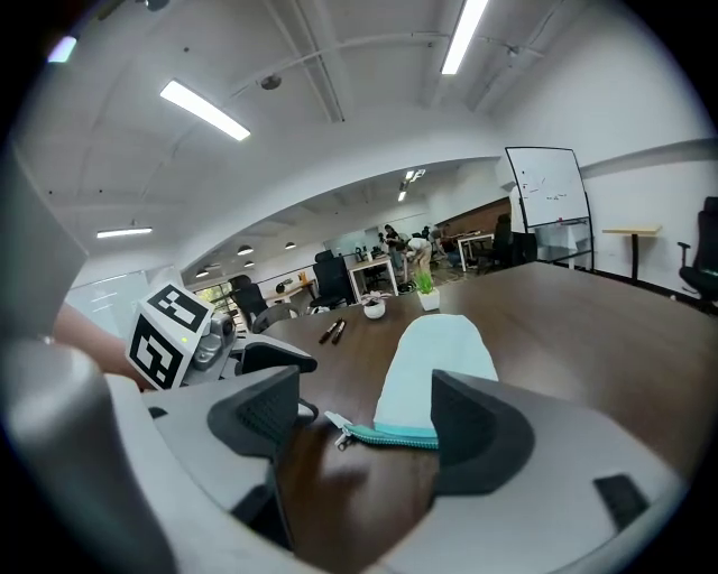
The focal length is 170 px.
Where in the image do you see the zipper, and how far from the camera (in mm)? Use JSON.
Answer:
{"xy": [389, 436], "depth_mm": 142}

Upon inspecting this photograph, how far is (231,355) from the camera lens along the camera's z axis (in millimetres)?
154

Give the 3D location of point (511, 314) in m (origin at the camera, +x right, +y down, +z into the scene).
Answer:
(0.310, 0.056, 0.289)

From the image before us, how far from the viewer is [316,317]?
65.9 cm

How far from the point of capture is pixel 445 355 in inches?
8.34

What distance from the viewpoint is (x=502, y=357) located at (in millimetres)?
203

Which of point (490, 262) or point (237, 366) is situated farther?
point (490, 262)

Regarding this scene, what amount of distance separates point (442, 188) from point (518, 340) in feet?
20.393

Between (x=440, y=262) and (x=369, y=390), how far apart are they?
5586 millimetres

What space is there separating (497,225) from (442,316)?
3.527 metres

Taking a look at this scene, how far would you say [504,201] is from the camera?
8.993 feet

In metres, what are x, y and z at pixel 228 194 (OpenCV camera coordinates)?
(-2.811, -1.944, 2.686)

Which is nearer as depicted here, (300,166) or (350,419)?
(350,419)

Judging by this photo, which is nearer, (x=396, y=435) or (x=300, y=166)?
(x=396, y=435)

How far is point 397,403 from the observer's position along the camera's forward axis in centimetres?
18.1

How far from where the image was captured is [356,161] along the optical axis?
7.944ft

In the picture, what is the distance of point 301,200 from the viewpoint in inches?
104.60

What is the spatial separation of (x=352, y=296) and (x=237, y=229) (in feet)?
9.063
